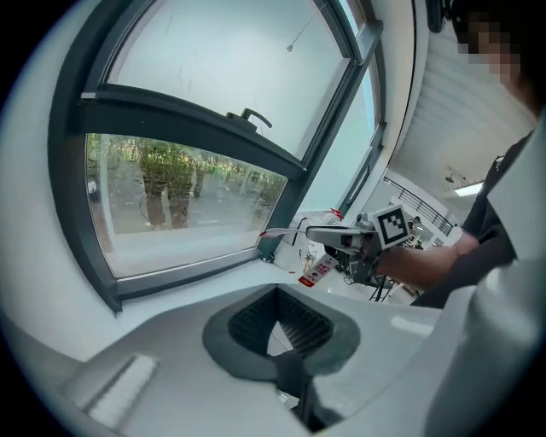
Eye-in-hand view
Question: What is the depth value of the spot at (308, 223) in centimetres?
Answer: About 98.0 centimetres.

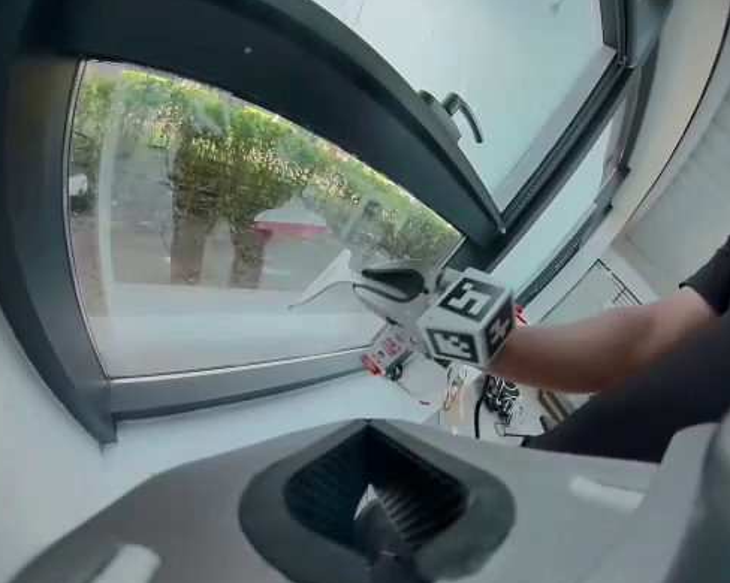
Question: What is the depth value of the spot at (570, 372) in centimetres?
Answer: About 21.6 centimetres.

